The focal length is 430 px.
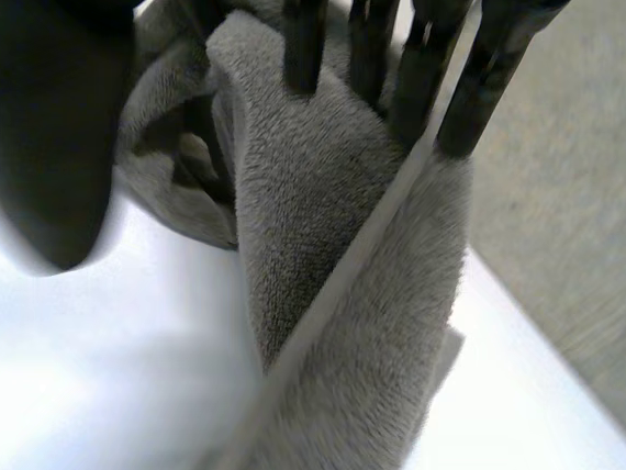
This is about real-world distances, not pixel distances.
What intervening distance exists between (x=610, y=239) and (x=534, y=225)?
0.105 meters

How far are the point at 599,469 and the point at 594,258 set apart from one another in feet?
0.891

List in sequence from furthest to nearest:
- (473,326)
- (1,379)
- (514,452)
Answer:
(473,326)
(514,452)
(1,379)

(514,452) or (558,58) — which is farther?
(558,58)

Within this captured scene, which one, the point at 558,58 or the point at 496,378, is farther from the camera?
the point at 558,58

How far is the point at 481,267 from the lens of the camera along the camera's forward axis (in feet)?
2.371

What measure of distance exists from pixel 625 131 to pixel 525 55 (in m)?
0.225

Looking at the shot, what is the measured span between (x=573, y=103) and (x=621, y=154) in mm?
112

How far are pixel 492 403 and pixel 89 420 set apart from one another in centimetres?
38.1

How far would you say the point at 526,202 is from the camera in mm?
703

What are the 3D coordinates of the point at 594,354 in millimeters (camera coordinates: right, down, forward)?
(377, 159, 596)

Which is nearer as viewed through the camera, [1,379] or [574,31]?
[1,379]

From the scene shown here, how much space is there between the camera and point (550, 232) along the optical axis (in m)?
0.665

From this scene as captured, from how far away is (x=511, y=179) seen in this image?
2.393ft

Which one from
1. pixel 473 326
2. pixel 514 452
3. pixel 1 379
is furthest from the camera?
pixel 473 326

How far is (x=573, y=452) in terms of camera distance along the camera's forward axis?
471 mm

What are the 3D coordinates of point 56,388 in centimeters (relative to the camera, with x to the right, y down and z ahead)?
(-18.2, 10.9, 30.0)

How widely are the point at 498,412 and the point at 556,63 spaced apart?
1.836 ft

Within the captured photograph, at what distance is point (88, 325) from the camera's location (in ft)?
1.120

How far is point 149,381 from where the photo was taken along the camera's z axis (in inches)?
12.98

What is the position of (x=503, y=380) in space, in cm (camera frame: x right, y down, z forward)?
(21.6, 16.6, 50.4)

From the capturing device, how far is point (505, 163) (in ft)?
2.433

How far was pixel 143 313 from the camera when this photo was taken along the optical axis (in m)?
0.368
